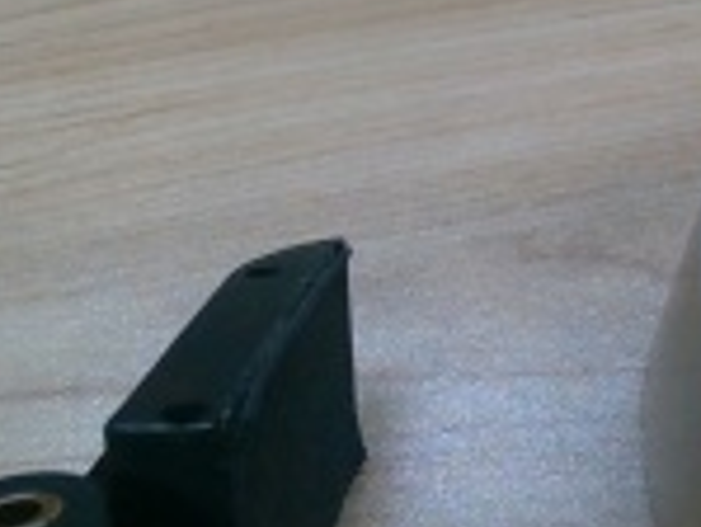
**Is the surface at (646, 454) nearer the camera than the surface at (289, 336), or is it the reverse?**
Of the surface at (646, 454) and the surface at (289, 336), the lower depth value goes to the surface at (289, 336).

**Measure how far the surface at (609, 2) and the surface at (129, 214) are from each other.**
The distance separating the surface at (609, 2) and the surface at (129, 214) is roughly 6.8 cm.

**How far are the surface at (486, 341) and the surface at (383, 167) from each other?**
The direct distance between the surface at (486, 341) and the surface at (383, 167) works out to 2.7 cm.

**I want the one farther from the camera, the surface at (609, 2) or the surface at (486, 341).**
When the surface at (609, 2) and the surface at (486, 341) are compared by camera distance, the farther is the surface at (609, 2).

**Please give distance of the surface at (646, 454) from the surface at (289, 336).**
distance from the surface at (646, 454) to the surface at (289, 336) is roughly 4.3 cm

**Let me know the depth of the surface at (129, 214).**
The depth of the surface at (129, 214) is 12.8 cm.

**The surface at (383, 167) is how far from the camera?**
The distance from the camera to the surface at (383, 167) is 12.7 cm.

